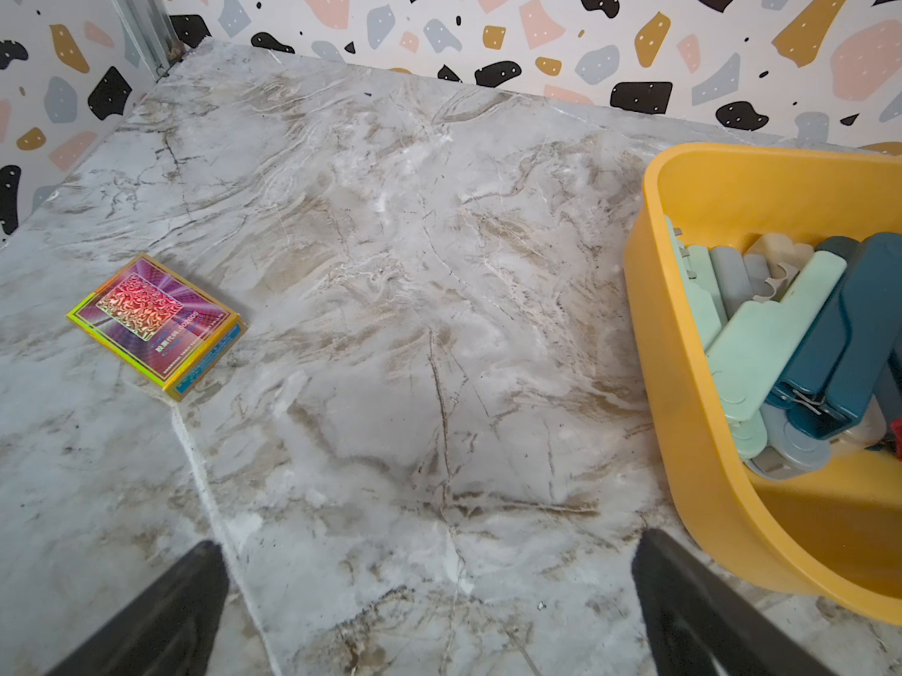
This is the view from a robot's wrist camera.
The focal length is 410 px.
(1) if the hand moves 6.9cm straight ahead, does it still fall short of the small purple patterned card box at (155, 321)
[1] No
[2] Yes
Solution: [2] Yes
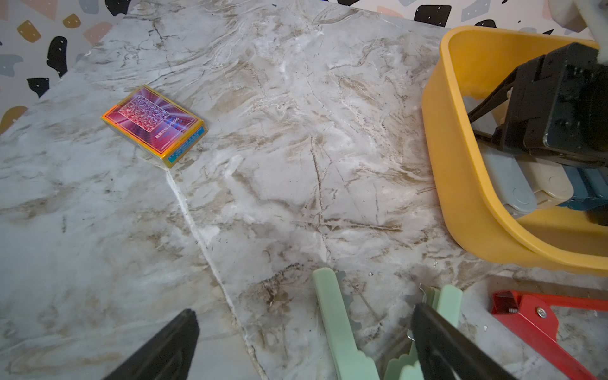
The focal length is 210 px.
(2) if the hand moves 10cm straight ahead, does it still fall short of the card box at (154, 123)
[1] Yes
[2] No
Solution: [1] Yes
